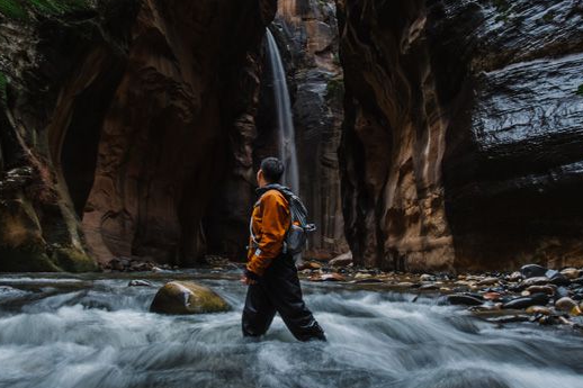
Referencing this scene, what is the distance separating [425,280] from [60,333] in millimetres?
6705

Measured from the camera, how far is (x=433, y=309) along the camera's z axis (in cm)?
646

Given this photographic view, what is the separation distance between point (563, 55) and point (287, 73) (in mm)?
27811

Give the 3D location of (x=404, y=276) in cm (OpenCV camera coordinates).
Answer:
(239, 173, 1230)

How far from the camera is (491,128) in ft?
31.4

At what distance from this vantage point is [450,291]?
7.66 metres

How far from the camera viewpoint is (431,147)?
12.5 m

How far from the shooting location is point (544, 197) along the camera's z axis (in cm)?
872

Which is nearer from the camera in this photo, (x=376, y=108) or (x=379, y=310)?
(x=379, y=310)

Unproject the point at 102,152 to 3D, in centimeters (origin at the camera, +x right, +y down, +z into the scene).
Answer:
(-582, -129, 1794)

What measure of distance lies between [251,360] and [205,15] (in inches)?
714

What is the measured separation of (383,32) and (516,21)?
5735mm

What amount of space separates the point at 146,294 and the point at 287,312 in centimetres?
276

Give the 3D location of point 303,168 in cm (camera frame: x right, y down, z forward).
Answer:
(74, -161, 3568)

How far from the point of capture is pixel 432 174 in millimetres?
12251

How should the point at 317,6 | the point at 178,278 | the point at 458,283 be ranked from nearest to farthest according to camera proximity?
the point at 458,283 → the point at 178,278 → the point at 317,6

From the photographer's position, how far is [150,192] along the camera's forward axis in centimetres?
1992

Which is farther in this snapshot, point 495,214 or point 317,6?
point 317,6

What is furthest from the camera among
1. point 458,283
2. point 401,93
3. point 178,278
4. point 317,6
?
point 317,6

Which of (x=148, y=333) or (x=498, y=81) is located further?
(x=498, y=81)

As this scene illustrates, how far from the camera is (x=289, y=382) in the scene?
356 centimetres

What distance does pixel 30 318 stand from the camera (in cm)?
511

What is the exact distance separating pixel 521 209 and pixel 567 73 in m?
2.29
